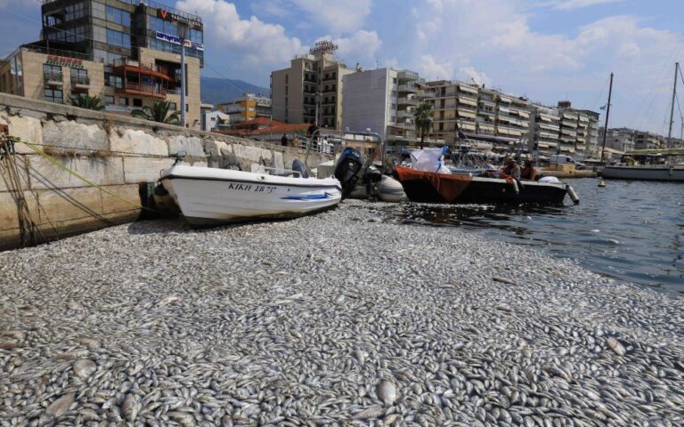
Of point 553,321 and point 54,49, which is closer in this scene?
point 553,321

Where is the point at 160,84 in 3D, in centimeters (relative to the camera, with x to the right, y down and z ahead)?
(-2463, -1761, 5591)

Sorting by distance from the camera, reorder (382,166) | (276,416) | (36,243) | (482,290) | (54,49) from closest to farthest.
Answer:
(276,416) → (482,290) → (36,243) → (382,166) → (54,49)

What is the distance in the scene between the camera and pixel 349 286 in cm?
600

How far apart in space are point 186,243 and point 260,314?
4.21 m

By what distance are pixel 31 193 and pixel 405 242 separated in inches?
298

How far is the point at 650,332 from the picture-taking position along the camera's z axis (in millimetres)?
4977

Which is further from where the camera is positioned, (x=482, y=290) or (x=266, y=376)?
(x=482, y=290)

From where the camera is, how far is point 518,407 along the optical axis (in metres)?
3.22

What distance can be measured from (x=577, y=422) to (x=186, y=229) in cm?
879

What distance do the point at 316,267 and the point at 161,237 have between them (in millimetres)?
3947

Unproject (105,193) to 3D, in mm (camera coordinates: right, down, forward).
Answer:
(-5345, -453, 9297)

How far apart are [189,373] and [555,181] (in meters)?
21.1

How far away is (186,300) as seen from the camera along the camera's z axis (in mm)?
5191

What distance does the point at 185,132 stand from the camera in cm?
1191

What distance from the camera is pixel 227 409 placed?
301cm

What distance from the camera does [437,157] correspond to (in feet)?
62.8

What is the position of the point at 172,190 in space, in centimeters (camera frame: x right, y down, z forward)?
(-373, -50, 905)

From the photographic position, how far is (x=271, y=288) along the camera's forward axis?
573 cm

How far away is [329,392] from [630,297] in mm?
5464

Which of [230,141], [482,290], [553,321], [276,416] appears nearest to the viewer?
[276,416]

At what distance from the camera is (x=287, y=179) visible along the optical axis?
1109 centimetres

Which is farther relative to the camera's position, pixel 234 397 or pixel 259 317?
pixel 259 317
